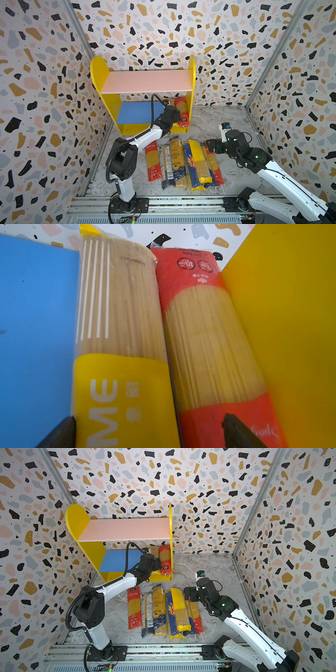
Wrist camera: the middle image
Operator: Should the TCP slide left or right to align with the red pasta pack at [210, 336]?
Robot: Right
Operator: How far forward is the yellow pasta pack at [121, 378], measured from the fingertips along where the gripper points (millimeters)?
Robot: Approximately 27 millimeters
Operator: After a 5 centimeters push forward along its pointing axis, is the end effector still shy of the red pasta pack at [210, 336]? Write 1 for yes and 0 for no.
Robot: 1
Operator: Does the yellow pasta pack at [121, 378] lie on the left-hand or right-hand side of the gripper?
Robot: Left
